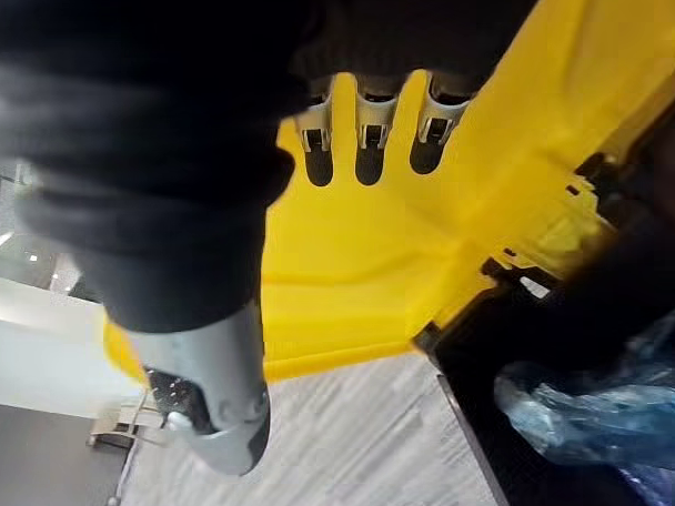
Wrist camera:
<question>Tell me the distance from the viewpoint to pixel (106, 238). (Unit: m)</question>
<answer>~0.044 m</answer>
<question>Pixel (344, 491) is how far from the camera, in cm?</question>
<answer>~91.6 cm</answer>
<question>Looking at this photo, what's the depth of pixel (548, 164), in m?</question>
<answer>~0.276 m</answer>
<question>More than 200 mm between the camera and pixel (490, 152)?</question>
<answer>yes</answer>
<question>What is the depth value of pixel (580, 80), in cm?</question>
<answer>~24.6 cm</answer>
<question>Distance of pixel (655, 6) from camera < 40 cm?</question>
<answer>yes</answer>
